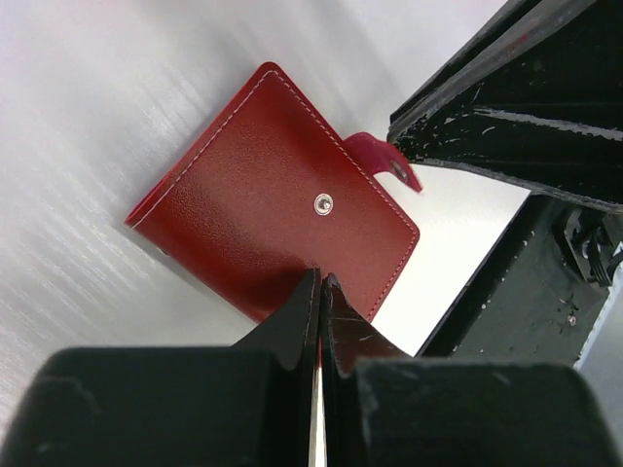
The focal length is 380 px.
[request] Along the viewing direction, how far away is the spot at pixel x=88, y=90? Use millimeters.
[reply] About 120 mm.
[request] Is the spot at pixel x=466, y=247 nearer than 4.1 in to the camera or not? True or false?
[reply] False
